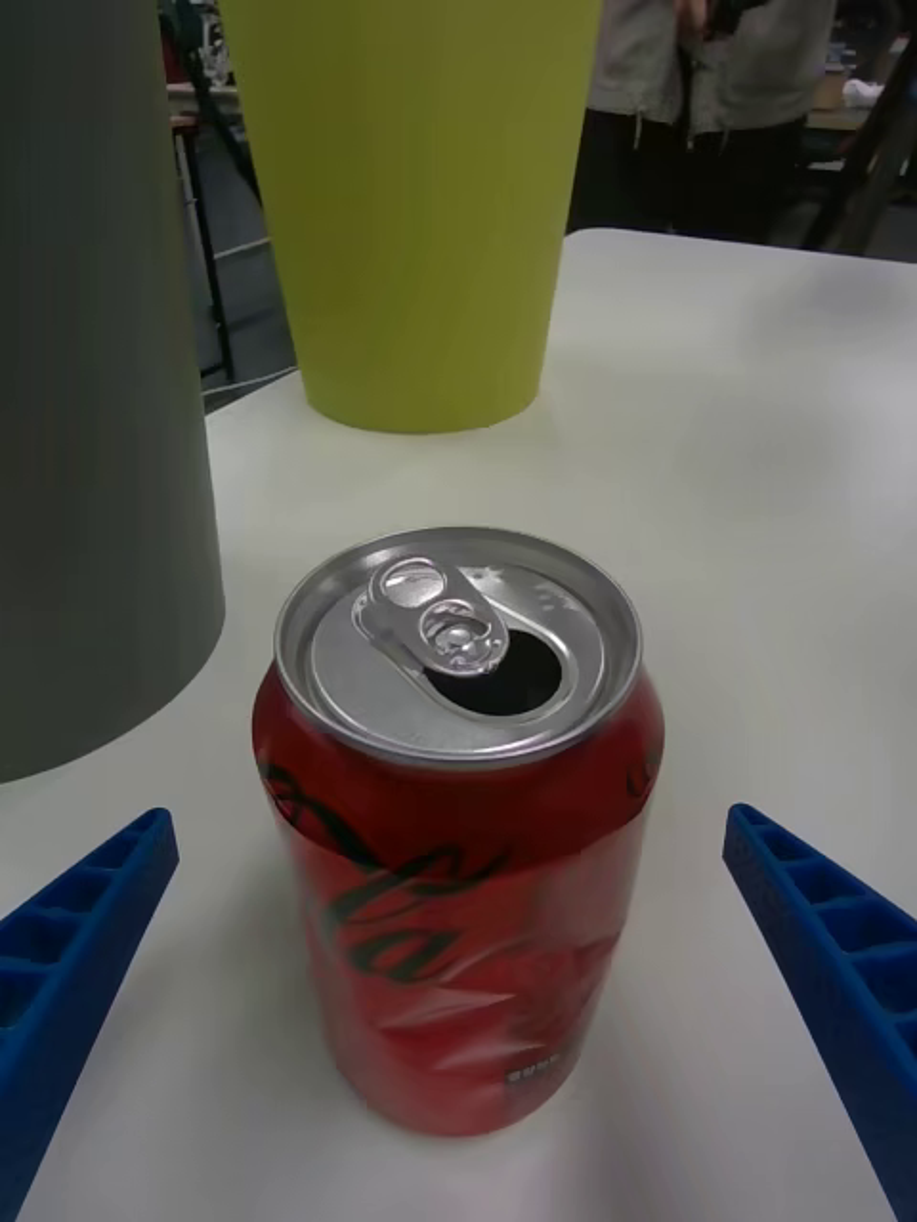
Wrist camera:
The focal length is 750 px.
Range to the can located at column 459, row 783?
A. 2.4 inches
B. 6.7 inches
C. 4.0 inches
C
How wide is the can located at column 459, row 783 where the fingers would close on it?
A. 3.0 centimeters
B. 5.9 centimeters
B
